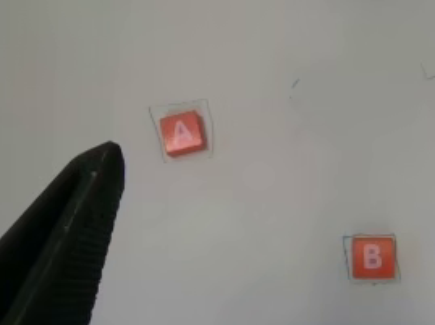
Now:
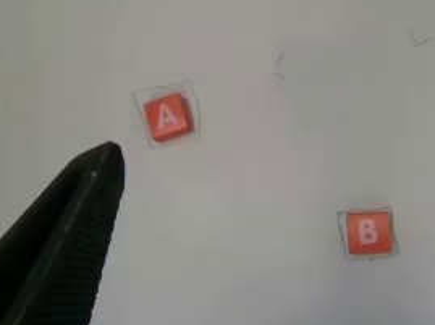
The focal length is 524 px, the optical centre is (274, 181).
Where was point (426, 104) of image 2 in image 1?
[433, 136]
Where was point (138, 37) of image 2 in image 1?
[157, 54]
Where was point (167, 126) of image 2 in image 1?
[181, 142]
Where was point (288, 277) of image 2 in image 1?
[291, 297]
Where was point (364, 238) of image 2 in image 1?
[368, 263]
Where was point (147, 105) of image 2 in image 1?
[163, 121]
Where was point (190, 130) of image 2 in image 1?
[203, 147]
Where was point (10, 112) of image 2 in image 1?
[26, 118]
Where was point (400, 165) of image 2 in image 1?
[405, 194]
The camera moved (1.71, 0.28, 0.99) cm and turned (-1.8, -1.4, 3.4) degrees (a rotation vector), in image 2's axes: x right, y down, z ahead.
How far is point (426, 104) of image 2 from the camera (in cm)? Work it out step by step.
Match in image 1: (433, 136)
Lens distortion: small
Corrected for the turn = (433, 136) rotated by (1.8, 1.4, -3.4) degrees = (444, 109)
Shift in x = 444 - 426 = 18 px
Pixels from centre = 444 - 274 = 170 px
Depth = (focal length × move right - pixels from centre × move ahead) / shift = (524 × 1.71 - 170 × 0.99) / 18 = (896.04 - 168.3) / 18 = 727.74 / 18 = 40.4 cm
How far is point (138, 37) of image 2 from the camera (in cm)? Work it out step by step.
Match in image 1: (157, 54)
Lens distortion: small
Corrected for the turn = (157, 54) rotated by (1.8, 1.4, -3.4) degrees = (162, 44)
Shift in x = 162 - 138 = 24 px
Pixels from centre = 162 - 274 = -112 px
Depth = (focal length × move right - pixels from centre × move ahead) / shift = (524 × 1.71 - (-112) × 0.99) / 24 = (896.04 - (-110.88)) / 24 = 1006.92 / 24 = 42.0 cm
